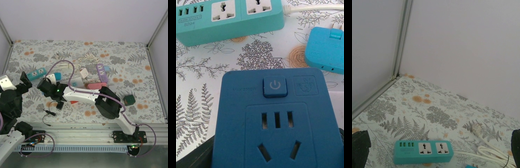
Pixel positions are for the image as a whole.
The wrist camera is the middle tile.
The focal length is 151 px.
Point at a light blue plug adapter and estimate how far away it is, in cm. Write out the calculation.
Pixel: (334, 50)
Opposite edges: (328, 71), (338, 29)
Apparent size = √((338 − 328)² + (71 − 29)²) = 43 px
True size ≈ 5.7 cm
Distance from the camera = focal length × true size / apparent size = 151 × 5.7 / 43 = 20.0 cm
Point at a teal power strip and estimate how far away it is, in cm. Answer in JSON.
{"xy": [226, 19], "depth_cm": 20.0}
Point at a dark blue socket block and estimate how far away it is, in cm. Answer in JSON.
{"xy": [278, 105], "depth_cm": 8.0}
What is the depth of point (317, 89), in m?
0.086
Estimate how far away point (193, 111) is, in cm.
19.4
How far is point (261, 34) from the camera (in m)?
0.223
